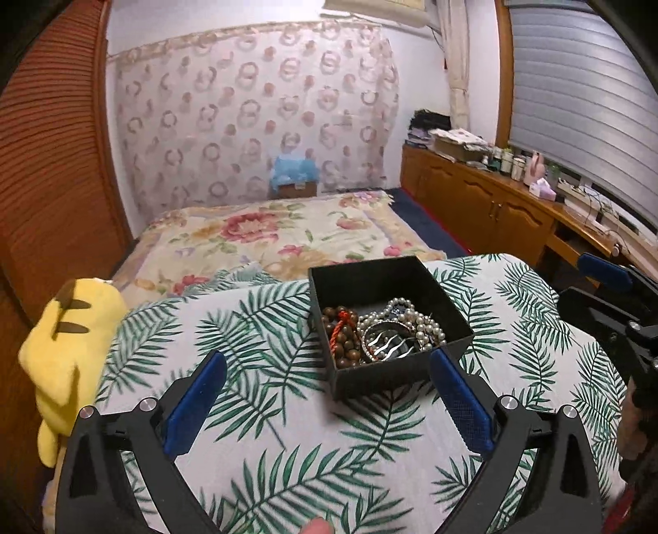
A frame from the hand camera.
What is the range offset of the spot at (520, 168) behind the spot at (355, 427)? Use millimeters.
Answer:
1000
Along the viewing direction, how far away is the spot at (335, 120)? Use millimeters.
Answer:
1746
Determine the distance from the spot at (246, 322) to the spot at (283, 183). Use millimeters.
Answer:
1747
